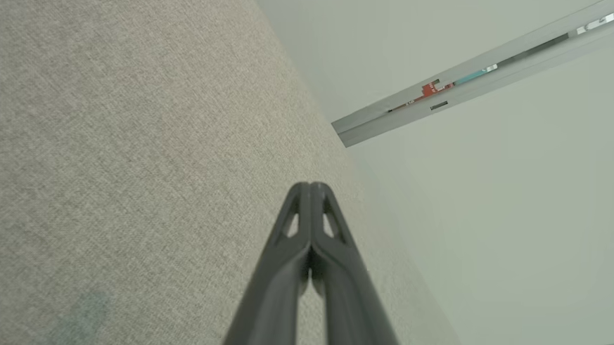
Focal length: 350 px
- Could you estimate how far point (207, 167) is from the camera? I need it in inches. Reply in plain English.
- Point (207, 167) lies at roughly 9 in from the camera.
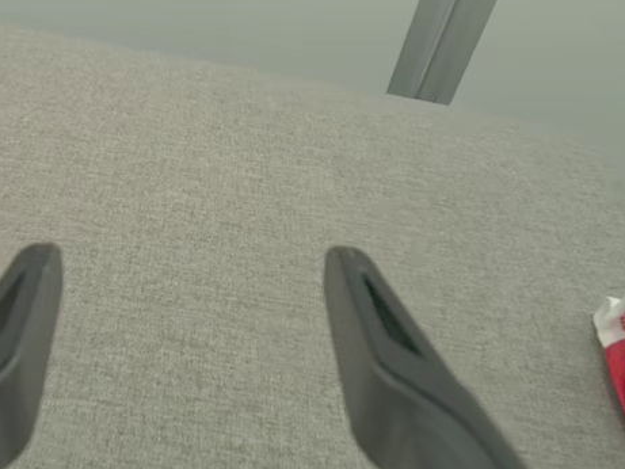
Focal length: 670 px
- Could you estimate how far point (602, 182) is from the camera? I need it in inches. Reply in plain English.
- Point (602, 182) lies at roughly 16 in from the camera.
